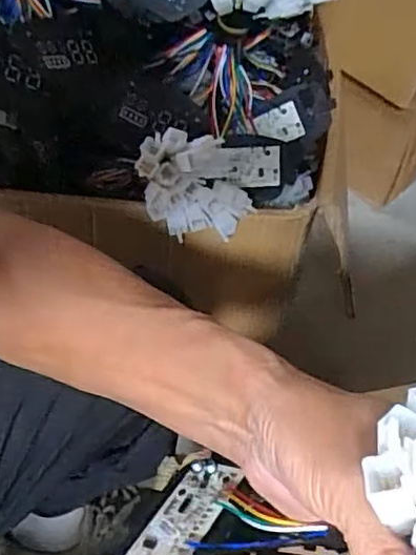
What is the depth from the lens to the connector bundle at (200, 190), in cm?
54.4
